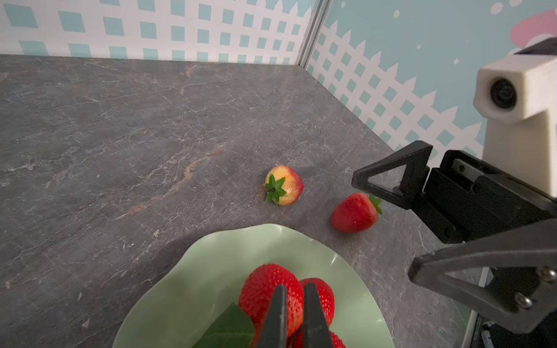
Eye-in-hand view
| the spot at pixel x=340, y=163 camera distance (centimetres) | 47 |
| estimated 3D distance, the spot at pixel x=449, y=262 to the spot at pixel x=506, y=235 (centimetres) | 4 |
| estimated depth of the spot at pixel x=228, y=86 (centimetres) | 52 |
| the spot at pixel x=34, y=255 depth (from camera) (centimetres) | 22 |
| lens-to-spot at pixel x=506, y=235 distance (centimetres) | 12 |
